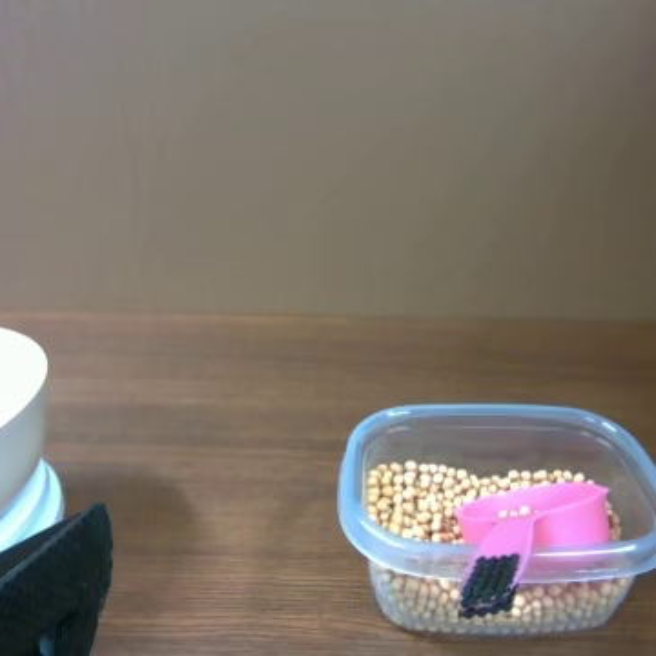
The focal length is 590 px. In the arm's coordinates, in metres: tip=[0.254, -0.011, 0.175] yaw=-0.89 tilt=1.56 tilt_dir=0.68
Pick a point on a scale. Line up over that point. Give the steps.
Scale: pixel (33, 511)
Going straight down, the gripper lands: below the image
Gap right in the image: about -0.189 m
Gap up in the image: about 0.170 m
Image right, in the arm's axes = (cos(yaw), sin(yaw)) = (cos(-0.89), sin(-0.89)) = (0.629, -0.777)
Image up, in the arm's axes = (-sin(yaw), cos(yaw)) = (0.777, 0.629)
Move = gap right * image right + gap up * image up = -0.189 * (0.629, -0.777) + 0.170 * (0.777, 0.629) = (0.013, 0.254) m
Goal = tip + move = (0.254, -0.011) + (0.013, 0.254) = (0.267, 0.243) m
Length of the move = sqrt(0.013^2 + 0.254^2) = 0.254 m
Lined up already (within 0.02 m)? 0.254 >= 0.02, so no
